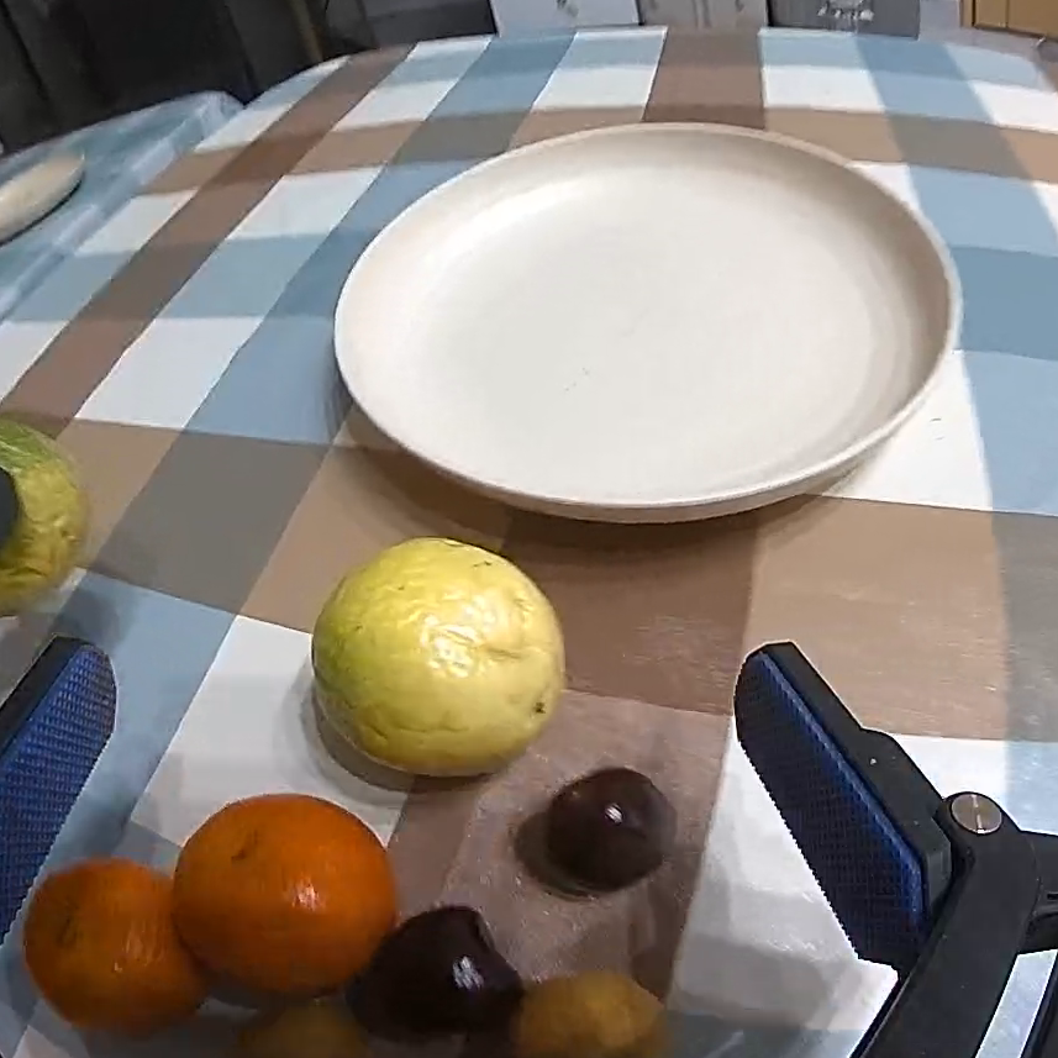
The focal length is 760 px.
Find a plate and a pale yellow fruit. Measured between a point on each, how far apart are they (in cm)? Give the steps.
Plate: pixel (658, 320), depth ≈ 23.6 cm
Pale yellow fruit: pixel (438, 654), depth ≈ 13.1 cm
Difference in the image plane ≈ 10.7 cm
Depth difference = 23.6 - 13.1 = 10.5 cm
Straight-line distance = √(difference in the image plane² + depth difference²) = √(10.7² + 10.5²) = 15.0 cm
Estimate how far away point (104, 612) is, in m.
0.216
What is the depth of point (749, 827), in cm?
12.8
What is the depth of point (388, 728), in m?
0.132
